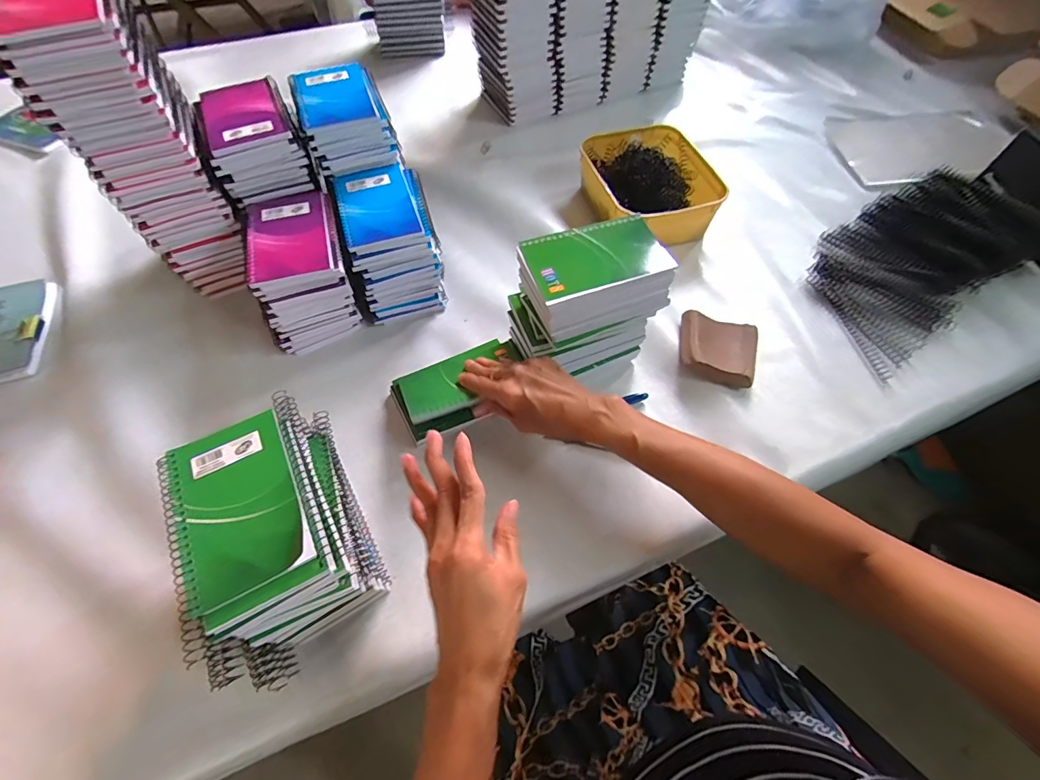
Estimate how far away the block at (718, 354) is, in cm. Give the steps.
Endpoints: (679, 348), (757, 348)
Real span ≈ 8.9 cm
Span in the image = 757 - 679 = 78 px
Focal length ≈ 440 px
Depth = focal length × real span / span in the image = 440 × 8.9 / 78 = 50.2 cm
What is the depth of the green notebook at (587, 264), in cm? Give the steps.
Endpoints: (530, 273), (659, 242)
Real span ≈ 12.6 cm
Span in the image = √((659 - 530)² + (273 - 242)²) = 133 px
Depth = focal length × real span / span in the image = 440 × 12.6 / 133 = 41.7 cm
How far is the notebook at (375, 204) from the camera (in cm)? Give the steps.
Endpoints: (340, 220), (416, 202)
Real span ≈ 8.8 cm
Span in the image = √((416 - 340)² + (220 - 202)²) = 78 px
Depth = focal length × real span / span in the image = 440 × 8.8 / 78 = 49.6 cm
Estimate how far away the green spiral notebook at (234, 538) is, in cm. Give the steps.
Endpoints: (175, 448), (244, 639)
Real span ≈ 14.5 cm
Span in the image = √((244 - 175)² + (639 - 448)²) = 203 px
Depth = focal length × real span / span in the image = 440 × 14.5 / 203 = 31.4 cm
